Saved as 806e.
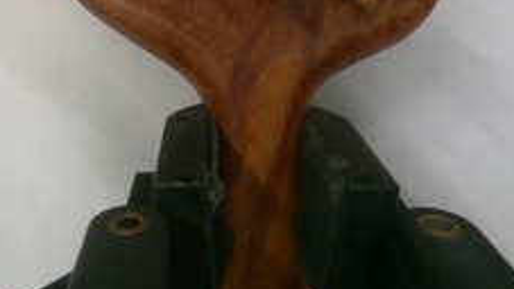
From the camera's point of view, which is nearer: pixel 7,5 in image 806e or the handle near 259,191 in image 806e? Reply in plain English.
The handle near 259,191 in image 806e is nearer the lens.
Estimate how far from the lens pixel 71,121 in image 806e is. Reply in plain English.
Looks like 129 mm.
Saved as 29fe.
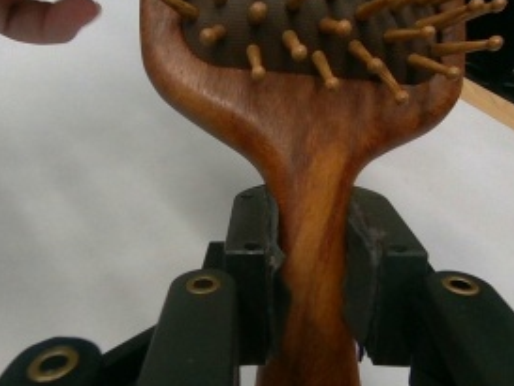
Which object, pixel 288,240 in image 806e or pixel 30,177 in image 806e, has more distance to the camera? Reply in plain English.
Pixel 30,177 in image 806e, by depth.
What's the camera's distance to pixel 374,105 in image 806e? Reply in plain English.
142 mm or so.
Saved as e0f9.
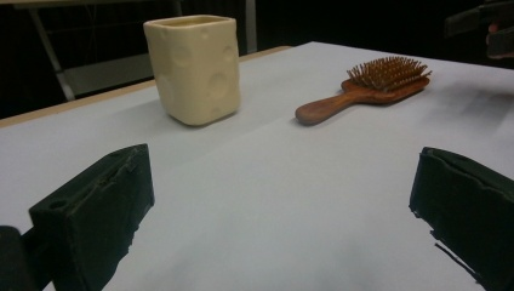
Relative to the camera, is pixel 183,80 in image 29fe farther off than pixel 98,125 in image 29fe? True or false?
false
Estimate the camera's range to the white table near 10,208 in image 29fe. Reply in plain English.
237 mm or so.
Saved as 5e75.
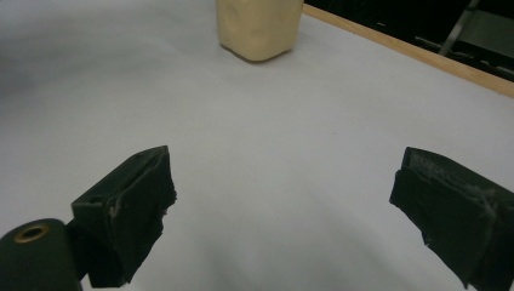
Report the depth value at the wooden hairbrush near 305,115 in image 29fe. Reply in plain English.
Its depth is about 84 mm.
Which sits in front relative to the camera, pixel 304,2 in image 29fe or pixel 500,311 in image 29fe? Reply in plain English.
Pixel 500,311 in image 29fe is closer to the camera.
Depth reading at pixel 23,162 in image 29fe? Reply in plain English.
Roughly 263 mm.
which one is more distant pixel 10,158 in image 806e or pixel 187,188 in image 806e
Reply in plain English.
Probably pixel 10,158 in image 806e.
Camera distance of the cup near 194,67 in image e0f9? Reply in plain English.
The camera is 270 mm from the cup near 194,67 in image e0f9.
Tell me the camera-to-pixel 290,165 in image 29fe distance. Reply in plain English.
Estimated at 83 mm.
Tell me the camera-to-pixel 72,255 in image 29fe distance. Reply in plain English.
The camera is 222 mm from pixel 72,255 in image 29fe.
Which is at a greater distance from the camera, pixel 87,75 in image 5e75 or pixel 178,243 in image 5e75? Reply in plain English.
Looks like pixel 87,75 in image 5e75.
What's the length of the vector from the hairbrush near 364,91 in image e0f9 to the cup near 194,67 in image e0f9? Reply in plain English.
Estimated: 226 mm.
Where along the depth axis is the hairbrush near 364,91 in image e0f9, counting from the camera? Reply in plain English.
The hairbrush near 364,91 in image e0f9 sits about 356 mm away.
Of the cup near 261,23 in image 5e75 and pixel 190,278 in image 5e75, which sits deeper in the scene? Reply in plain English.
The cup near 261,23 in image 5e75 is more distant.
